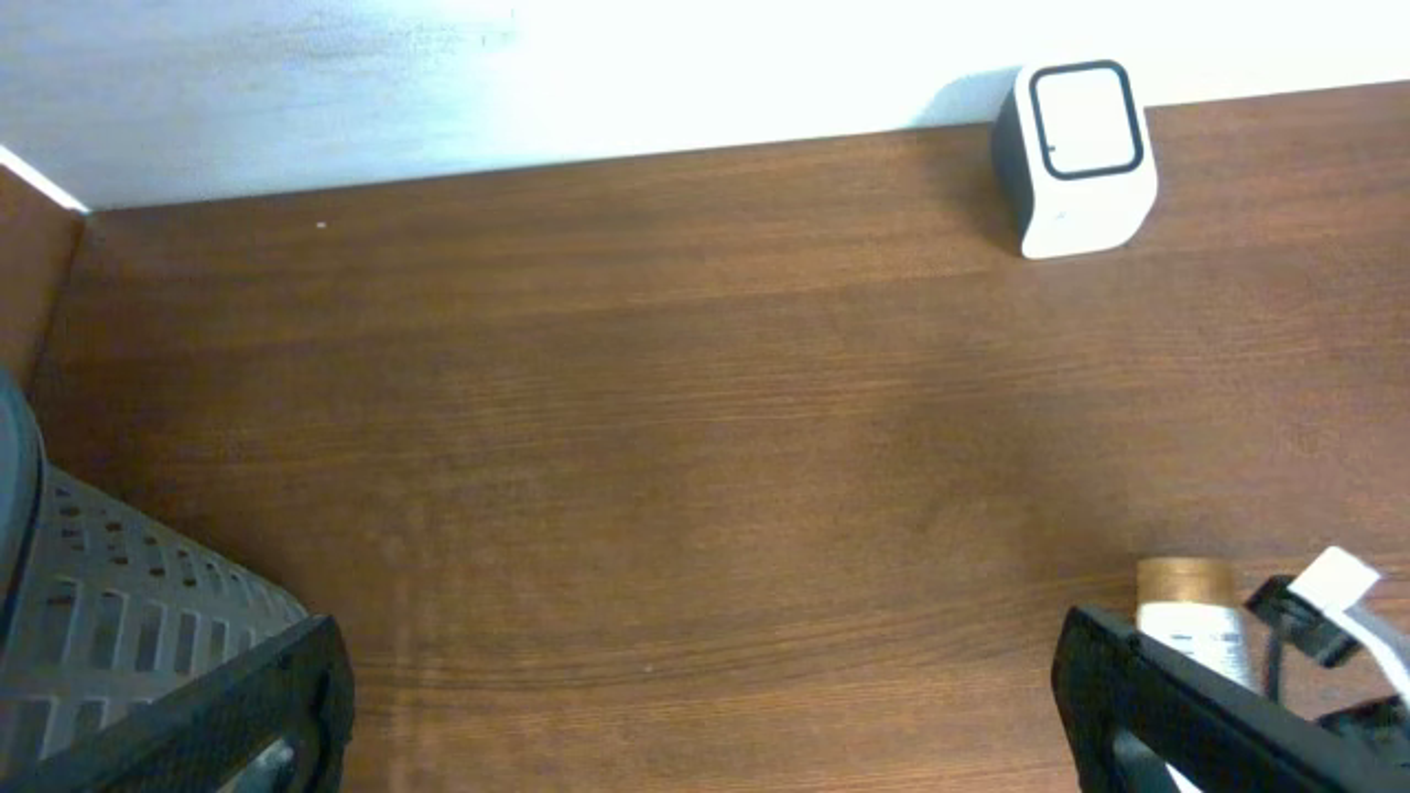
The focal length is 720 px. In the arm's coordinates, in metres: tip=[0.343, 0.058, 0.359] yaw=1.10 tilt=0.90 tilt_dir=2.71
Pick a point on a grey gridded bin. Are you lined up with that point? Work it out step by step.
Grey gridded bin: pixel (135, 609)
Where the gripper would land if it went straight down: (734, 715)
Gap right in the picture ≈ -0.235 m
Gap up in the picture ≈ 0.031 m
Picture right, in the arm's axes = (cos(yaw), sin(yaw)) = (cos(1.10), sin(1.10)) = (0.454, 0.891)
Picture up, in the arm's axes = (-sin(yaw), cos(yaw)) = (-0.891, 0.454)
Move = gap right × picture right + gap up × picture up = -0.235 × (0.454, 0.891) + 0.031 × (-0.891, 0.454) = (-0.134, -0.195) m
Target = tip + move = (0.343, 0.058) + (-0.134, -0.195) = (0.209, -0.137) m
Length of the move = √((-0.134)² + (-0.195)²) = 0.237 m
Lined up (within 0.02 m)? 0.237 ≥ 0.02, so no
